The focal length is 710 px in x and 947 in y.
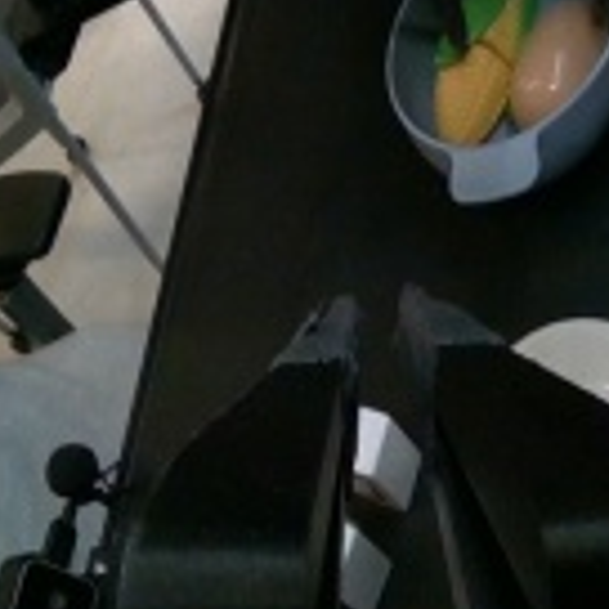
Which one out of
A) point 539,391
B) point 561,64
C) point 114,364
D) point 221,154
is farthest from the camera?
point 114,364

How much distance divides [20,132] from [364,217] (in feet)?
4.16

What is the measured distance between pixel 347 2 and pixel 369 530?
319 millimetres

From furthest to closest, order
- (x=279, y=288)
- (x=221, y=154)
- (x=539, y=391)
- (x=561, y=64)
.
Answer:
(x=221, y=154)
(x=279, y=288)
(x=561, y=64)
(x=539, y=391)

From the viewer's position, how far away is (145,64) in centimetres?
222.8

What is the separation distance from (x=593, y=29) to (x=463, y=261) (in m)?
0.11

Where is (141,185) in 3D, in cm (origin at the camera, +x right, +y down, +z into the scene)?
(-44.4, -24.5, 194.3)

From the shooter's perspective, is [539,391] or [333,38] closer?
[539,391]

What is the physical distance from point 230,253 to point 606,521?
1.366 feet

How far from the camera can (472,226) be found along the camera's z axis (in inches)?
14.84

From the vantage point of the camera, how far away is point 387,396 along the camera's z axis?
363mm

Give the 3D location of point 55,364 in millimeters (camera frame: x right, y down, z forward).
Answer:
(-245, 44, 715)

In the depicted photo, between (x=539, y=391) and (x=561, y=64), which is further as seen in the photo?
(x=561, y=64)

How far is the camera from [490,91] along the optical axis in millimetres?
355

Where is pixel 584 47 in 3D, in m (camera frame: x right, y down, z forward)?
(0.136, -0.093, 0.327)

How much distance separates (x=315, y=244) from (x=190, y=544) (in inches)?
14.42

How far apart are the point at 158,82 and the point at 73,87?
46.2 cm

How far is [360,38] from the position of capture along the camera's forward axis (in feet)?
1.65

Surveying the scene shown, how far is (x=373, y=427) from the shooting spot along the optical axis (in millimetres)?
309

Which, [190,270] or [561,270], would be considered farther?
[190,270]

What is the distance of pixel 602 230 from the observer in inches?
13.04

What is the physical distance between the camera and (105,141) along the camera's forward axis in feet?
7.07

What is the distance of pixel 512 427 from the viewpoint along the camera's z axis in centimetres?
9.0
